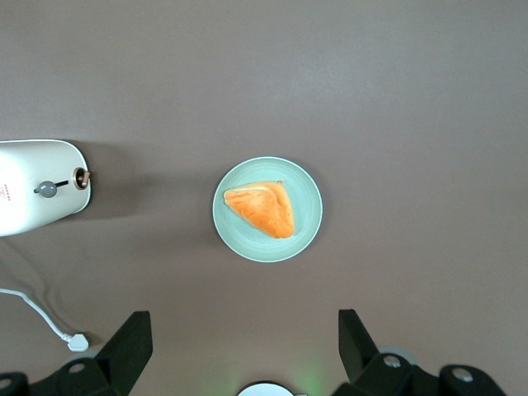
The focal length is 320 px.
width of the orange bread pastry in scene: 98 mm.
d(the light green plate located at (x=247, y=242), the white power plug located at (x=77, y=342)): 415 mm.
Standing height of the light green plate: 15 mm.
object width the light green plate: 200 mm.
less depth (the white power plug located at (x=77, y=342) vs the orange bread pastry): The orange bread pastry.
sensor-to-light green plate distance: 607 mm.
